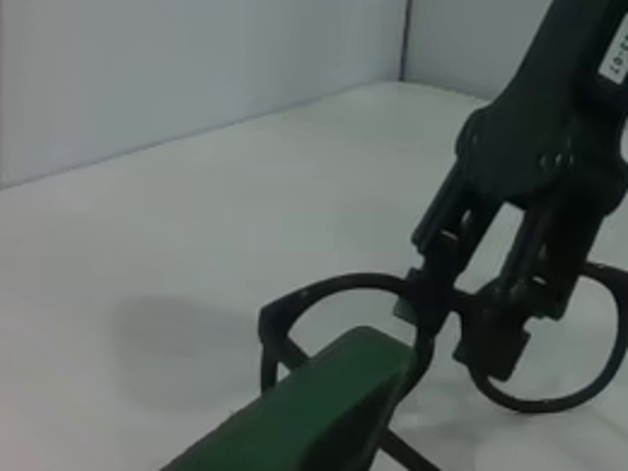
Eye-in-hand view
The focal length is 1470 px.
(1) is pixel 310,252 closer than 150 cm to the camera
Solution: yes
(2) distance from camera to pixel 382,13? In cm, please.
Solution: Its depth is about 96.5 cm.
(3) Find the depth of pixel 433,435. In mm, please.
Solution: Pixel 433,435 sits about 487 mm away.
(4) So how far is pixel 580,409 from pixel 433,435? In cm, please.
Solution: Just about 6.3 cm.
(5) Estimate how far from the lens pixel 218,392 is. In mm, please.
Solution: It's about 508 mm away.
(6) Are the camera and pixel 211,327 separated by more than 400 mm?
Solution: yes
